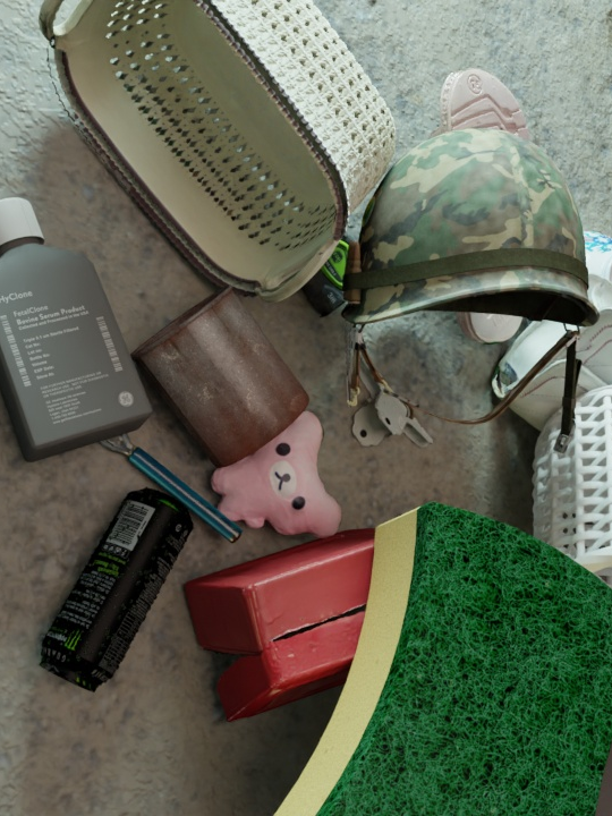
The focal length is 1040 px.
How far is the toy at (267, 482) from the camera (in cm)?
79.2
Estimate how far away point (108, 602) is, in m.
0.688
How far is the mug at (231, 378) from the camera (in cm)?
77.4
